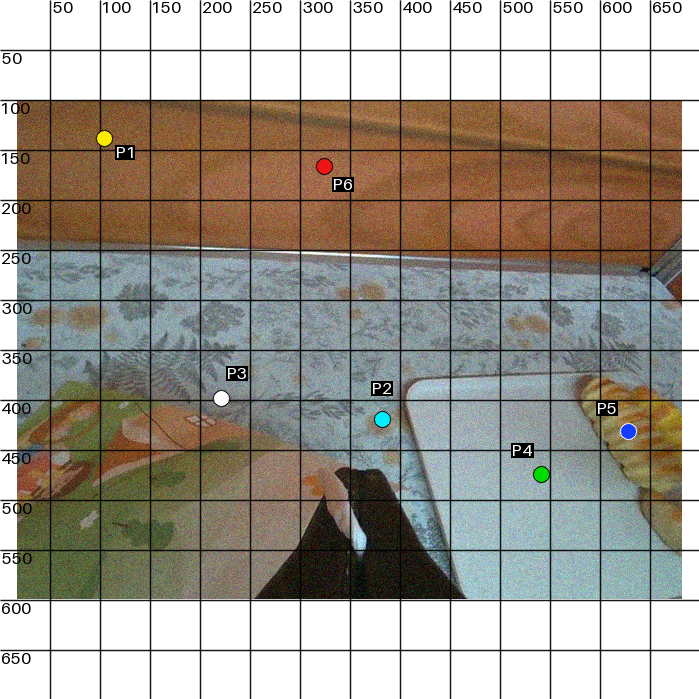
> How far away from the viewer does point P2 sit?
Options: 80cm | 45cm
45cm
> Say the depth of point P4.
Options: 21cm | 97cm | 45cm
45cm
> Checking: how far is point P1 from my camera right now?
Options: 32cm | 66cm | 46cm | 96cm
46cm
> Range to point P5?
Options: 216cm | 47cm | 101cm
47cm
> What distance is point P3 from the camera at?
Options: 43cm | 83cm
43cm
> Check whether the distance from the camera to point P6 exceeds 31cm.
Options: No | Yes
Yes
